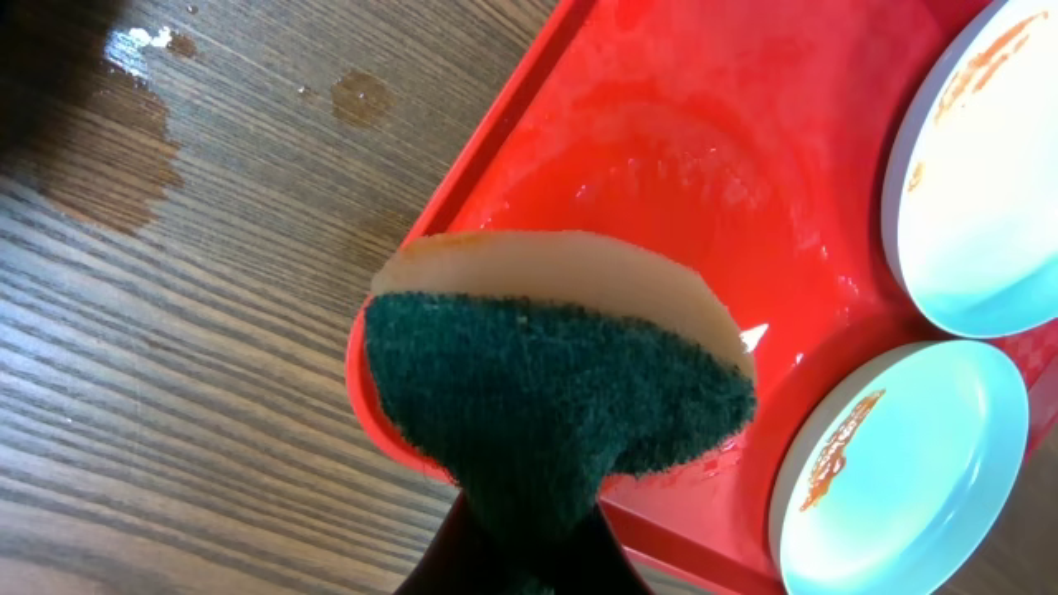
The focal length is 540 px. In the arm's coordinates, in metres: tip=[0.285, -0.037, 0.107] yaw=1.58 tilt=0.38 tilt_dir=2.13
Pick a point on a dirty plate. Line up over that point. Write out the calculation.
Dirty plate: pixel (901, 463)
Spot straight below the gripper: (426, 309)
Offset right in the image ≈ 0.283 m
Offset up in the image ≈ -0.123 m
Image right, in the arm's axes = (cos(yaw), sin(yaw)) = (cos(1.58), sin(1.58)) = (-0.009, 1.000)
Image up, in the arm's axes = (-sin(yaw), cos(yaw)) = (-1.000, -0.009)
Move = offset right × image right + offset up × image up = 0.283 × (-0.009, 1.000) + (-0.123) × (-1.000, -0.009) = (0.120, 0.284) m
Target = tip + move = (0.285, -0.037) + (0.120, 0.284) = (0.405, 0.247) m
Distance to move = √(0.120² + 0.284²) = 0.308 m
Lined up to begin with (within 0.02 m)? 0.308 ≥ 0.02, so no
